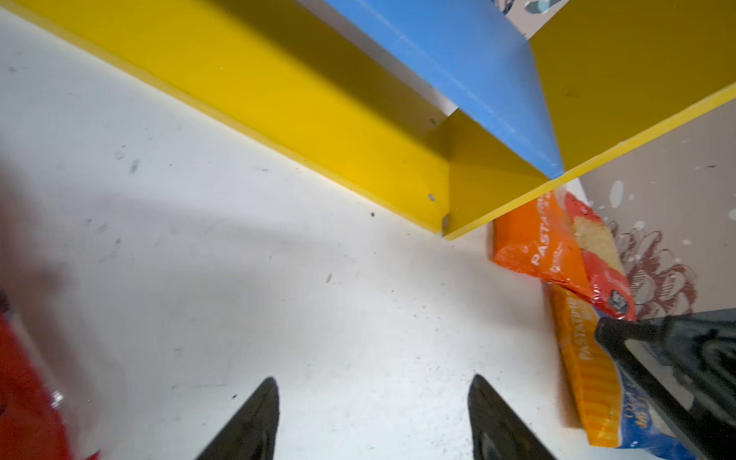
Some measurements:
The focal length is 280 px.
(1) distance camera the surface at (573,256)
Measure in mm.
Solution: 428 mm
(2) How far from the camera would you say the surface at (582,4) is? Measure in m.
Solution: 0.279 m
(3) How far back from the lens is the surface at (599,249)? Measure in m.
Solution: 0.487 m
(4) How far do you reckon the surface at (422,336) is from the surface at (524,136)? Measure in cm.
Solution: 18.7 cm
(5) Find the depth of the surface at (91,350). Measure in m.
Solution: 0.155 m
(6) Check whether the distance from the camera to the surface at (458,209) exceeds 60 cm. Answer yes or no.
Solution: No
